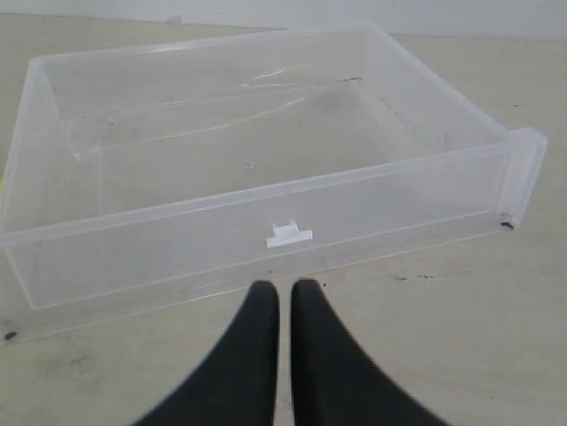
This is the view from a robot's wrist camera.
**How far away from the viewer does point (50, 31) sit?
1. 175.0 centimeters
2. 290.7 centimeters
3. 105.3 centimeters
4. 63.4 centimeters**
4.

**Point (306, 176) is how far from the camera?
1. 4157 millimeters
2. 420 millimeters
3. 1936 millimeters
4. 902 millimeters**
2.

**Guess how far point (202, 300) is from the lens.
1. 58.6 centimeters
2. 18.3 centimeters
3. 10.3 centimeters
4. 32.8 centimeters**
4.

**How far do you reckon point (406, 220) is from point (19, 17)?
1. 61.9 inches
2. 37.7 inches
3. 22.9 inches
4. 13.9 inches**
3.

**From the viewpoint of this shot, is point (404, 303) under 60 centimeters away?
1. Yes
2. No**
1.

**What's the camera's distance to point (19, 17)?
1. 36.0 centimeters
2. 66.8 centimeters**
2.

